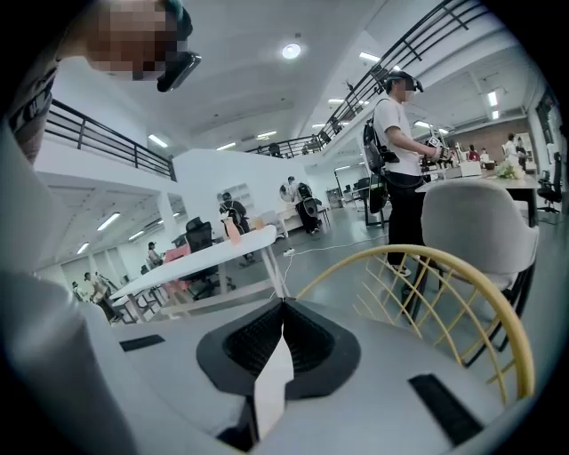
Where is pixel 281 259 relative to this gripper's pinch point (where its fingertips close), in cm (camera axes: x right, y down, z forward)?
(-3.8, 48.3, 221.9)

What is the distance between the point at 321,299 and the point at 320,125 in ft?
26.452

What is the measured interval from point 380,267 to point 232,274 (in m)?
2.356

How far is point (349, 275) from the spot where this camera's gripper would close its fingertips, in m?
1.440

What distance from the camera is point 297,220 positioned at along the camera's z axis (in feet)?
13.374

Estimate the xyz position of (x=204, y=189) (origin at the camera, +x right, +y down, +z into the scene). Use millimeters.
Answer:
(-2289, -1135, 3466)

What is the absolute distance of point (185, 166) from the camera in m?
3.318

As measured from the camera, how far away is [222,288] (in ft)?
2.547

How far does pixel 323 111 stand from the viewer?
5.052 m

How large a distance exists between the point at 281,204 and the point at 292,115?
5.442 metres

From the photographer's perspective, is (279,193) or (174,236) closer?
(174,236)

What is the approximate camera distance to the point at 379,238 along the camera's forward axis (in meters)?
1.797

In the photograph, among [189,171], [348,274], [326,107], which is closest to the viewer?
[348,274]

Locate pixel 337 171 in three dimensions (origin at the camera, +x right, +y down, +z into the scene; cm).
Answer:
(264.6, -281.8, 606.2)

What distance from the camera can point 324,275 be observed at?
0.374 meters

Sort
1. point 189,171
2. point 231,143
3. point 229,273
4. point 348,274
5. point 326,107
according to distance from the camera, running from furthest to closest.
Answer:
point 231,143, point 326,107, point 189,171, point 229,273, point 348,274

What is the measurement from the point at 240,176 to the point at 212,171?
83.9cm

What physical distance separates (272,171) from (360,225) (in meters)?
2.868

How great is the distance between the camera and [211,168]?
3.446 meters

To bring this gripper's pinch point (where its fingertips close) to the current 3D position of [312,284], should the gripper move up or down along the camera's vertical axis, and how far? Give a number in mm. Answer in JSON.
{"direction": "down", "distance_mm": 124}

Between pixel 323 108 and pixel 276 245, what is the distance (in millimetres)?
6558

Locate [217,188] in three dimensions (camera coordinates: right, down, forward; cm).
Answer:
(-191.3, -115.1, 352.8)

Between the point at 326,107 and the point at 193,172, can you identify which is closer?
the point at 193,172

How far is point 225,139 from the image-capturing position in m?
5.713

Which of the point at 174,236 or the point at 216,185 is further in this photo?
the point at 216,185

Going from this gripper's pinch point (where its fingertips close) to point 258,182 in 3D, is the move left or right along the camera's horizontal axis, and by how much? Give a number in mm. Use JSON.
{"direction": "left", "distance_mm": 749}

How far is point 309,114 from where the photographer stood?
5052mm
